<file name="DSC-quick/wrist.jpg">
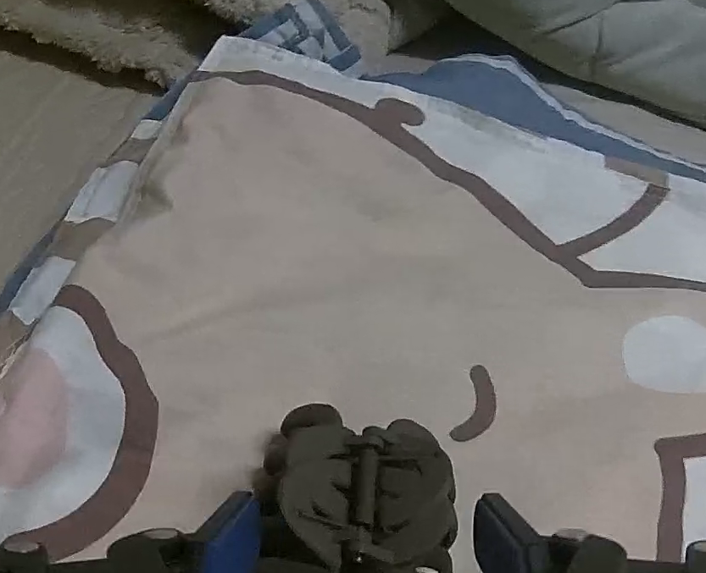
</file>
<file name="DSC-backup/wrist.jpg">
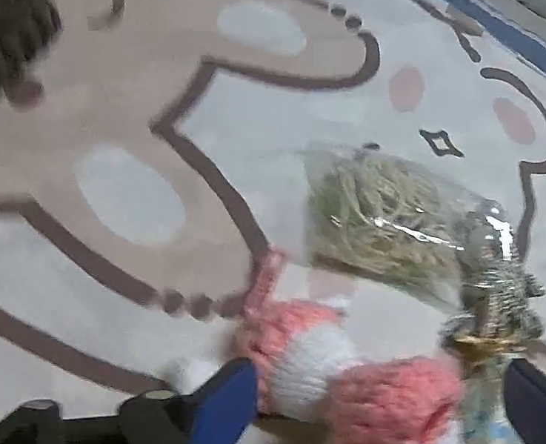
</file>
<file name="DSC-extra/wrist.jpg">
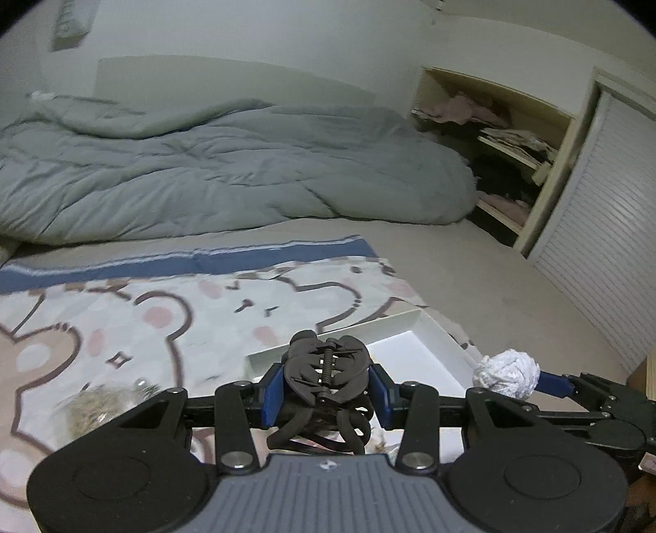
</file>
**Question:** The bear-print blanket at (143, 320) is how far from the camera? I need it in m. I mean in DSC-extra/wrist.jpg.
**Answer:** 0.393

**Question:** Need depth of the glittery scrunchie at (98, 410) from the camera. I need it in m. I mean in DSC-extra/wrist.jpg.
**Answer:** 0.250

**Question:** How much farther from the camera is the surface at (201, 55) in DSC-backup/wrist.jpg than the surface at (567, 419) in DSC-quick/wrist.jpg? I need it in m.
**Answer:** 0.115

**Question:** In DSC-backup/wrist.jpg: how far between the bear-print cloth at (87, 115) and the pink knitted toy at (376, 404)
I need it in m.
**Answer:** 0.222

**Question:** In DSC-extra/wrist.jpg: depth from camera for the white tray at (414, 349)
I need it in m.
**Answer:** 0.504

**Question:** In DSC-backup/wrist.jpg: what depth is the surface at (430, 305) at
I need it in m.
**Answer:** 0.313

